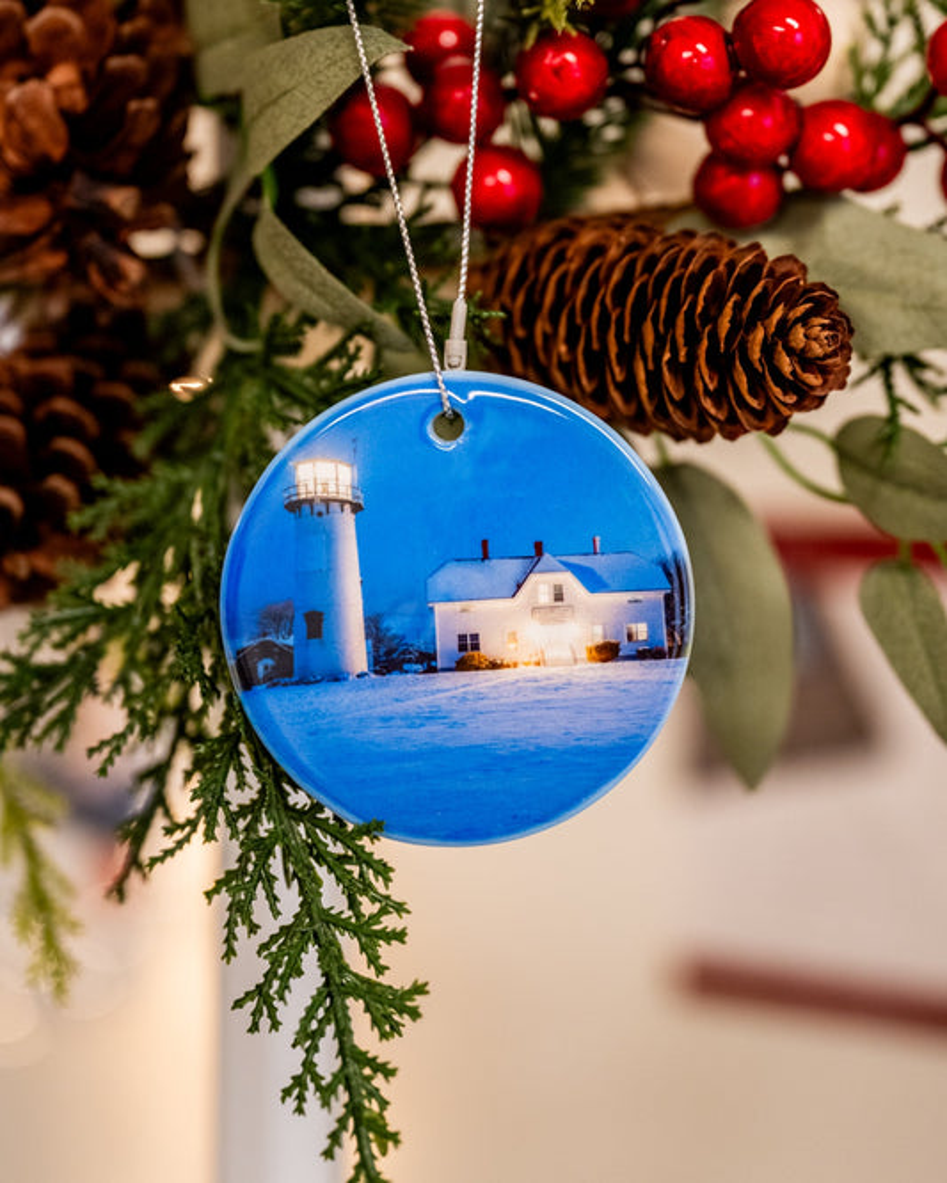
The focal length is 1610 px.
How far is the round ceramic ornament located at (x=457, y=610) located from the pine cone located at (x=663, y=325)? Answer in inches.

2.2 in

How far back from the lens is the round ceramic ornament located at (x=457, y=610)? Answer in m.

0.245 m

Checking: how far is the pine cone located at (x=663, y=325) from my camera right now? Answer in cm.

25.3 cm

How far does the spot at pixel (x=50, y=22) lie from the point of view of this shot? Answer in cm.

28.5 cm

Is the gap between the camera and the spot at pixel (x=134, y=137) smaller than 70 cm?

Yes

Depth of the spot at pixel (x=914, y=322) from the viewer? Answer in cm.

26.5 cm

